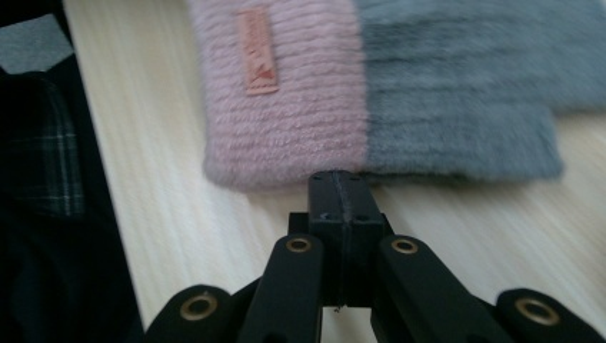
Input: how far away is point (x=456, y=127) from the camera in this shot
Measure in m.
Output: 0.113 m
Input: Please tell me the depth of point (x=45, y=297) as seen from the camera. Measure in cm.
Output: 20.7 cm
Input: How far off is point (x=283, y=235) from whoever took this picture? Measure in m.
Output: 0.123 m
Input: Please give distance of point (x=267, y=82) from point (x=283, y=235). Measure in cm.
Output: 5.9 cm
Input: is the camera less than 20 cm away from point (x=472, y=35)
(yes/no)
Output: yes
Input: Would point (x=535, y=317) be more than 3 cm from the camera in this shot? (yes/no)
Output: yes
